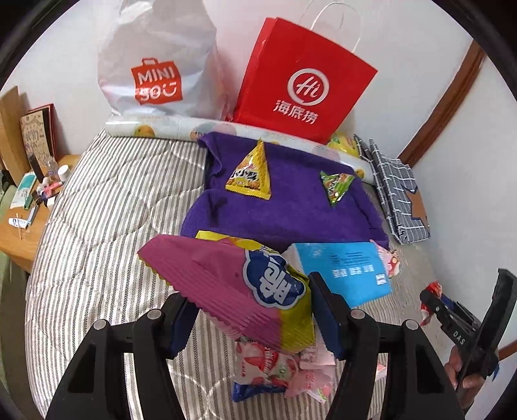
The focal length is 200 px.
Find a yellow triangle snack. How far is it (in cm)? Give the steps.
Position in the image: (250, 177)
Edges: (247, 195), (259, 139)
Size in the image = sqrt((259 - 247)^2 + (195 - 139)^2) = 57 px
Real size ≈ 9.1 cm
Depth = focal length * real size / size in the image = 200 * 9.1 / 57 = 31.9 cm
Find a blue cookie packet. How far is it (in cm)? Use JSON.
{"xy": [352, 270], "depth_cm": 22.0}
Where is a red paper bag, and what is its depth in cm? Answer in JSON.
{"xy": [302, 83], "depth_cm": 31.1}
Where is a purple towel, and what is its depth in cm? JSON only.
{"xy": [299, 213], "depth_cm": 32.3}
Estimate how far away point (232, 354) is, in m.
0.18
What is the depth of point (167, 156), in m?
0.31
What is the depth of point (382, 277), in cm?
23.5
